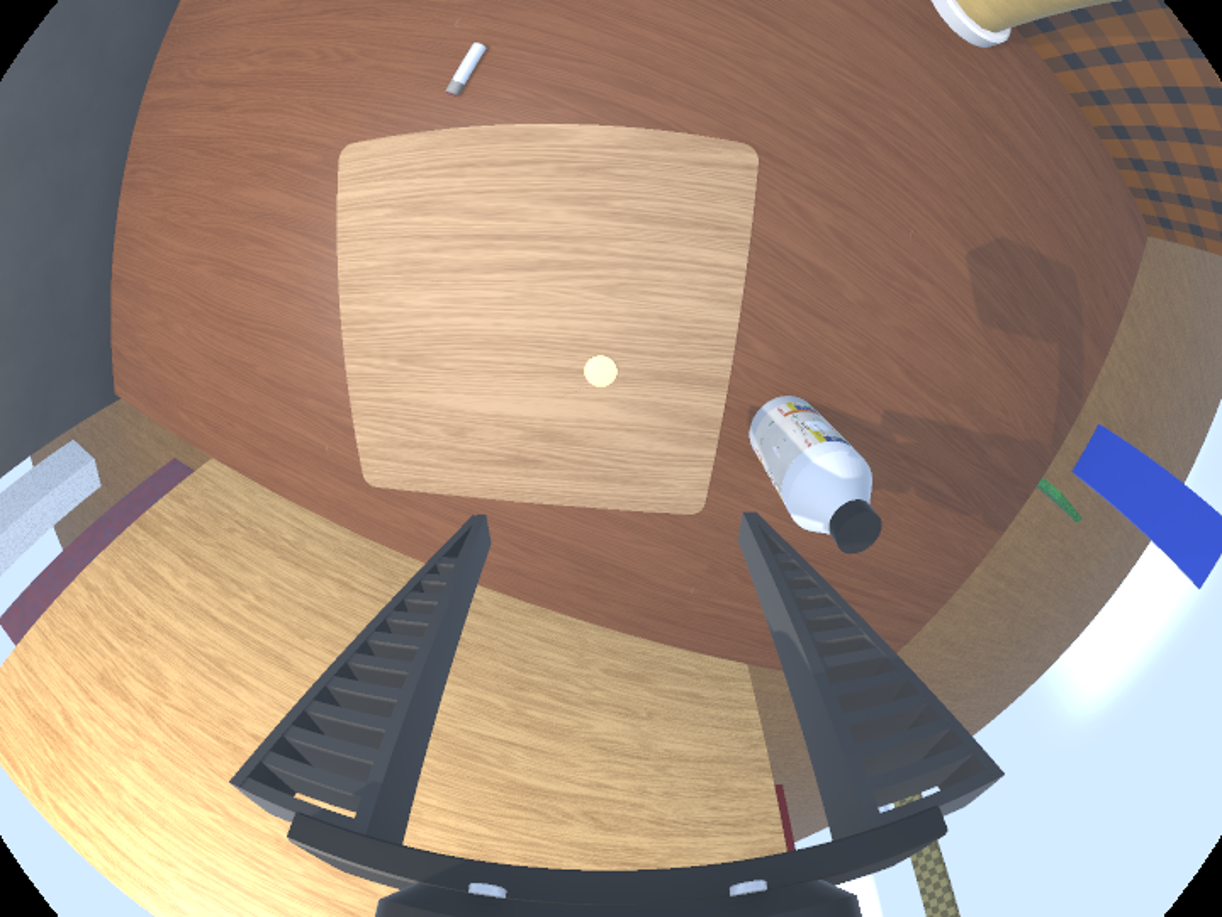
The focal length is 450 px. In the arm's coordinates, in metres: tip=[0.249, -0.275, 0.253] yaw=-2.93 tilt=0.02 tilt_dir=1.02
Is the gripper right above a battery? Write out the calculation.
Battery: at (465, 68)
Where the gripper would land: (617, 355)
Error right in the image: about -0.102 m
Error up in the image: about 0.228 m
Image right, in the arm's axes = (cos(yaw), sin(yaw)) = (cos(-2.93), sin(-2.93)) = (-0.978, -0.210)
Image up, in the arm's axes = (-sin(yaw), cos(yaw)) = (0.210, -0.978)
Move = error right * image right + error up * image up = -0.102 * (-0.978, -0.210) + 0.228 * (0.210, -0.978) = (0.148, -0.202) m
Target = tip + move = (0.249, -0.275) + (0.148, -0.202) = (0.397, -0.477) m
Distance to move = sqrt(0.148^2 + (-0.202)^2) = 0.250 m
Lined up (within 0.02 m)? 0.250 >= 0.02, so no
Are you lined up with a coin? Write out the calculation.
Coin: at (599, 371)
Where the gripper would land: (617, 355)
Error right in the image: about -0.014 m
Error up in the image: about -0.011 m
Image right, in the arm's axes = (cos(yaw), sin(yaw)) = (cos(-2.93), sin(-2.93)) = (-0.978, -0.210)
Image up, in the arm's axes = (-sin(yaw), cos(yaw)) = (0.210, -0.978)
Move = error right * image right + error up * image up = -0.014 * (-0.978, -0.210) + (-0.011) * (0.210, -0.978) = (0.011, 0.014) m
Target = tip + move = (0.249, -0.275) + (0.011, 0.014) = (0.260, -0.261) m
Distance to move = sqrt(0.011^2 + 0.014^2) = 0.018 m
Lined up (within 0.02 m)? 0.018 < 0.02, so yes
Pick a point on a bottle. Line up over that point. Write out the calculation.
Bottle: at (815, 472)
Where the gripper would land: (617, 355)
Error right in the image: about 0.120 m
Error up in the image: about -0.043 m
Image right, in the arm's axes = (cos(yaw), sin(yaw)) = (cos(-2.93), sin(-2.93)) = (-0.978, -0.210)
Image up, in the arm's axes = (-sin(yaw), cos(yaw)) = (0.210, -0.978)
Move = error right * image right + error up * image up = 0.120 * (-0.978, -0.210) + (-0.043) * (0.210, -0.978) = (-0.126, 0.017) m
Target = tip + move = (0.249, -0.275) + (-0.126, 0.017) = (0.123, -0.258) m
Distance to move = sqrt((-0.126)^2 + 0.017^2) = 0.127 m
Lined up before moving (within 0.02 m)? 0.127 >= 0.02, so no
